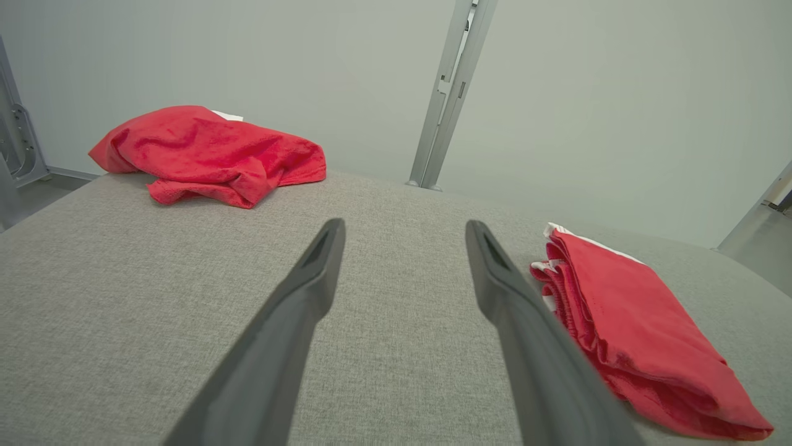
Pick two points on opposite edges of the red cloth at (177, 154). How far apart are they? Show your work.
Real span: about 27.8 cm
Opposite edges: (91, 150), (324, 162)
Span in pixels = sqrt((324 - 91)^2 + (162 - 150)^2) = 233 px
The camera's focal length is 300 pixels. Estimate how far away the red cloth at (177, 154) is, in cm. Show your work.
Distance from the camera = focal length * real span / span in pixels = 300 * 27.8 / 233 = 35.8 cm
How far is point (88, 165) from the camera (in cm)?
77.0
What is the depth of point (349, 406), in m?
0.181
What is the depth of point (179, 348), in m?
0.186
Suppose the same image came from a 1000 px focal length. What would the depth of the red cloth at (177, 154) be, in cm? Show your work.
Distance from the camera = focal length * real span / span in pixels = 1000 * 27.8 / 233 = 119.3 cm
